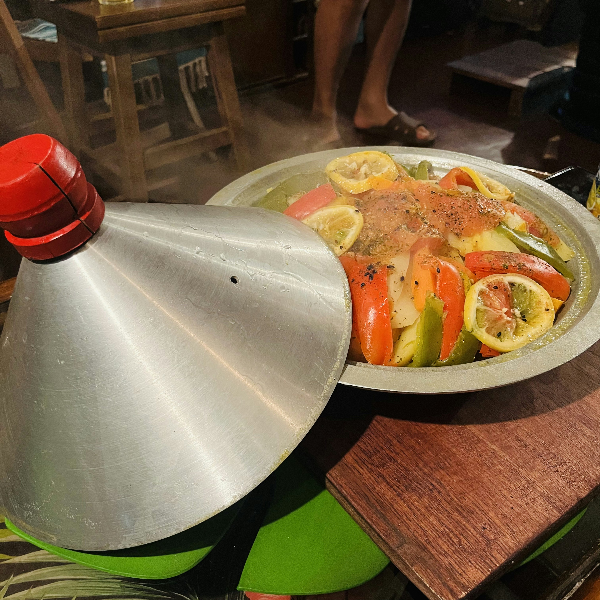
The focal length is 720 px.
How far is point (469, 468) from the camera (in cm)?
44.6
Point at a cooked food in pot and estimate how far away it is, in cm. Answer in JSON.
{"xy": [432, 258], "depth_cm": 50.4}
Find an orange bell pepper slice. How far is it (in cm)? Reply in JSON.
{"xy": [369, 310], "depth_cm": 46.9}
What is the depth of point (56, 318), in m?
0.37
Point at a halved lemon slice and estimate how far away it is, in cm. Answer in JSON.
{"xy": [507, 311], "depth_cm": 49.1}
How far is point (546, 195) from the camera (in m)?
0.60
